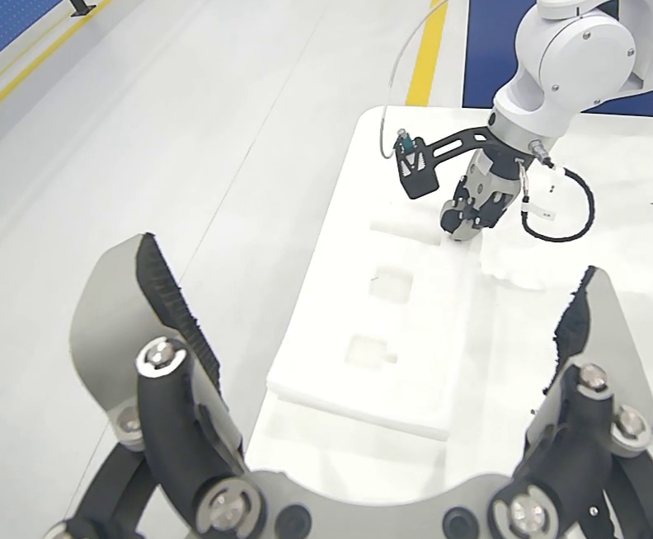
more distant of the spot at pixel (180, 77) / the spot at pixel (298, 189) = The spot at pixel (180, 77)
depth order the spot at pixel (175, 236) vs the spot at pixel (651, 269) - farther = The spot at pixel (175, 236)
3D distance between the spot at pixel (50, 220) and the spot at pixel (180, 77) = 0.97 meters
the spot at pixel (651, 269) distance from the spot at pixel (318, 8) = 2.42 meters
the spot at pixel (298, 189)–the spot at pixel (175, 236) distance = 0.48 meters
